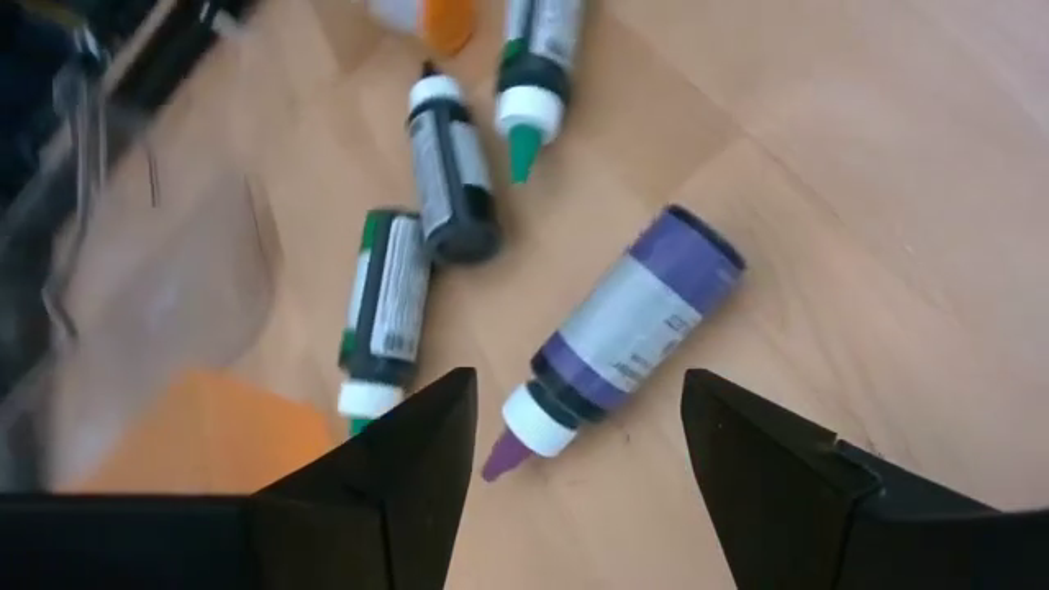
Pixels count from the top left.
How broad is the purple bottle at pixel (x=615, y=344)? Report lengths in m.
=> Looks like 0.033 meters.
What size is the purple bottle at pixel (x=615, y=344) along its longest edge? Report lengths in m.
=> Estimated 0.122 meters.
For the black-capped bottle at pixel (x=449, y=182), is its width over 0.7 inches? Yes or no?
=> Yes
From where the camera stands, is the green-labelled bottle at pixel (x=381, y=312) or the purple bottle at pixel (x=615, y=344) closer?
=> The purple bottle, I think.
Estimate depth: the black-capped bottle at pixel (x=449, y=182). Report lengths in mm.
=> I'd estimate 236 millimeters.
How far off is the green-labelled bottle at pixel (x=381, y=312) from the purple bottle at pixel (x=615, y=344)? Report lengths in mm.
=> Straight line: 114 millimeters.
